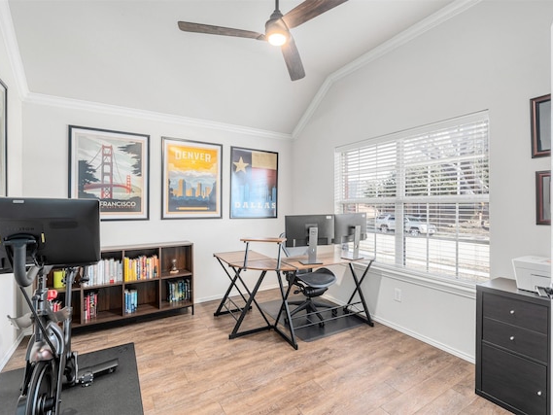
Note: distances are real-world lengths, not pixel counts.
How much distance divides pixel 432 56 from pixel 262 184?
2.67 metres

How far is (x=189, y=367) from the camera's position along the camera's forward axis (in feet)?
7.61

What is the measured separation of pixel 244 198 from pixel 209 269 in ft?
3.74

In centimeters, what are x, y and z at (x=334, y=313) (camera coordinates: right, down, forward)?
(73, 132, 345)

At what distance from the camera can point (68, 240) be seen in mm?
1512

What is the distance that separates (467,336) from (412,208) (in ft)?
4.09

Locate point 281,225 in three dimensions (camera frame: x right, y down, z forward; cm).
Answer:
(9, 30, 456)

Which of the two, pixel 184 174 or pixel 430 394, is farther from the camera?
pixel 184 174

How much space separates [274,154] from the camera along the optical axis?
14.6ft

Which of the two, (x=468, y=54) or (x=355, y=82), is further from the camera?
(x=355, y=82)

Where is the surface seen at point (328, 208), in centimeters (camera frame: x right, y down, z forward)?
(73, 1, 388)

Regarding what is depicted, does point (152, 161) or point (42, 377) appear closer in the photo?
point (42, 377)

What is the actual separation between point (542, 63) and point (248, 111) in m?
3.04

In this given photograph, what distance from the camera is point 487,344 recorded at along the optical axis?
1883 millimetres

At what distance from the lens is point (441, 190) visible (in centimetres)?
260

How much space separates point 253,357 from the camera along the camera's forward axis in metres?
2.46

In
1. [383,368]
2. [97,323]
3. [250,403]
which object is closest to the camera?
[250,403]

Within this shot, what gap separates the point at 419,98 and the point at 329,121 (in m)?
1.29

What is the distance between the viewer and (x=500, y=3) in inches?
84.3

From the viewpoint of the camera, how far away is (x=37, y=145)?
9.76ft

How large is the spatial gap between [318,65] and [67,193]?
3256 mm

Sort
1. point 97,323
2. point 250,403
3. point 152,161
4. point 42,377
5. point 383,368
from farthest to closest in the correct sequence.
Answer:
point 152,161 > point 97,323 > point 383,368 > point 250,403 > point 42,377

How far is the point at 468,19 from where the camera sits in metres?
2.34
